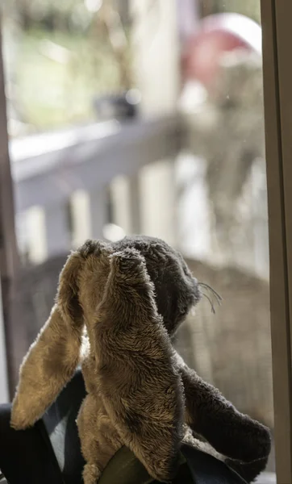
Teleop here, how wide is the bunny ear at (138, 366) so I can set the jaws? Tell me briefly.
The bunny ear at (138, 366): about 51 mm.
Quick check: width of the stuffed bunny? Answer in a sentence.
That'd be about 162 mm.
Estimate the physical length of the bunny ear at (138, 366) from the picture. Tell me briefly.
Probably 157 mm.
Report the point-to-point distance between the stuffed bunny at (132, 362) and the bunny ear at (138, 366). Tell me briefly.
Roughly 5 mm.
